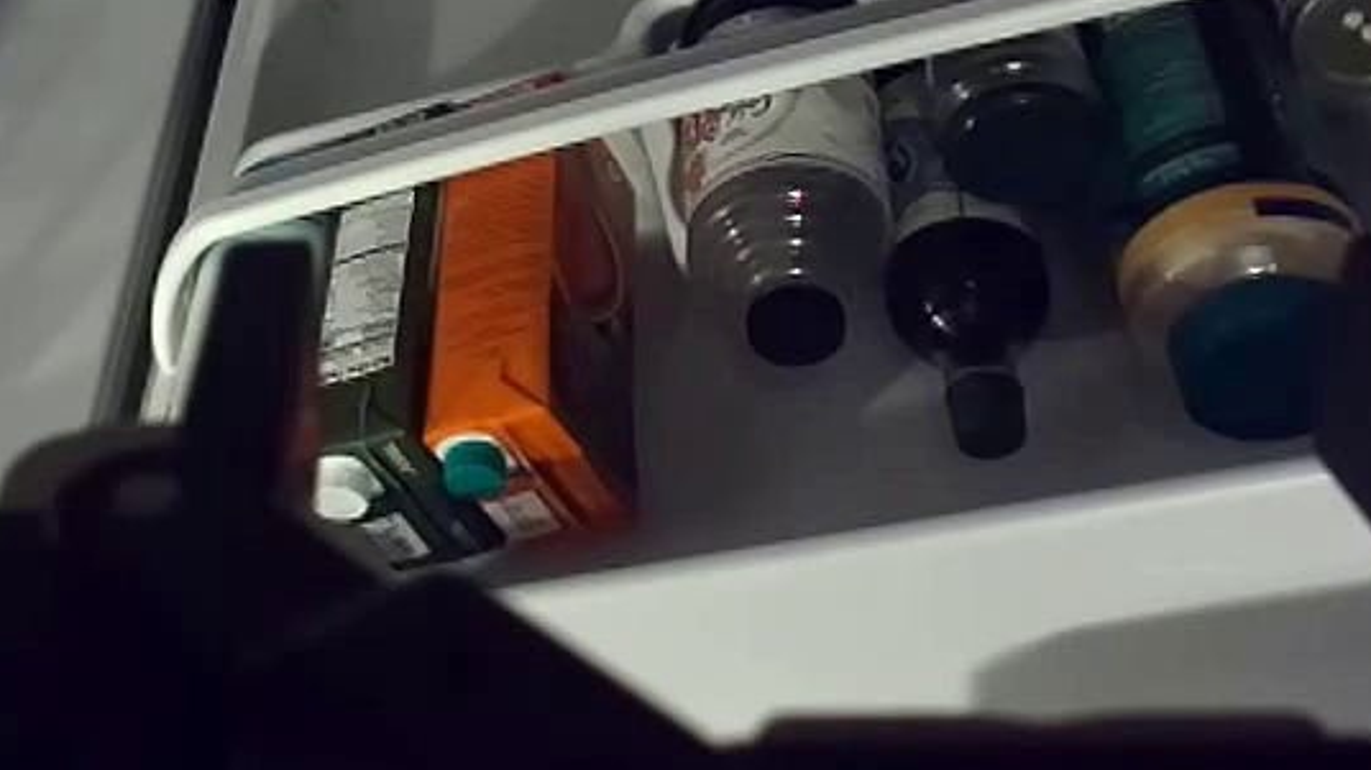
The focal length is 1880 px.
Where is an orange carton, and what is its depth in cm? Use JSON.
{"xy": [530, 423], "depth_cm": 76.2}
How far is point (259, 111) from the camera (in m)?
1.08
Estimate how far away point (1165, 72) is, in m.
0.77
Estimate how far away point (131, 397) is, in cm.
101.6
